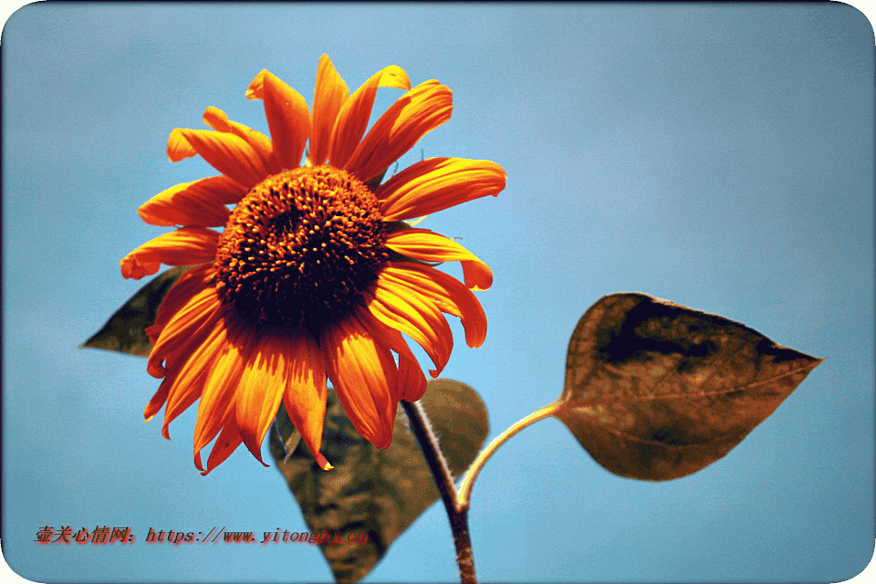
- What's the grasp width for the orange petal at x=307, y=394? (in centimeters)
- It measures about 1.4 cm.
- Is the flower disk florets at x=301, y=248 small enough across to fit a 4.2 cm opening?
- Nope
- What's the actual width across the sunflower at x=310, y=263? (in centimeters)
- Roughly 14.6 cm.
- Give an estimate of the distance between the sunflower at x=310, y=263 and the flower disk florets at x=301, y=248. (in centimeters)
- About 0.6 cm.
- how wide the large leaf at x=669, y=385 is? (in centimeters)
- Maybe 6.4 cm.
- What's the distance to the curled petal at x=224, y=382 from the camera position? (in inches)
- Roughly 7.8 in.
